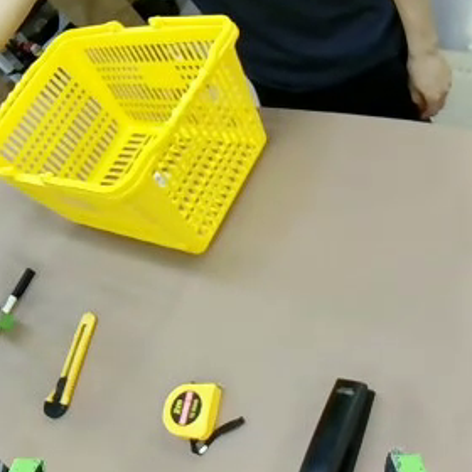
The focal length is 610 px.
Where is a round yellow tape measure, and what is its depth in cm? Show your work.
Pixel: (193, 407)
Opposite edges: (179, 388), (215, 437)
Size in pixels = sqrt((215 - 179)^2 + (437 - 388)^2) = 61 px
Physical size ≈ 6.6 cm
Distance from the camera = focal length * physical size / size in pixels = 610 * 6.6 / 61 = 66.0 cm
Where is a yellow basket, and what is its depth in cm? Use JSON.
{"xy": [101, 154], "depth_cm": 93.8}
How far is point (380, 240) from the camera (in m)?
0.644
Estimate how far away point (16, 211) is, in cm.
102.4
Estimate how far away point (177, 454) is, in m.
0.640
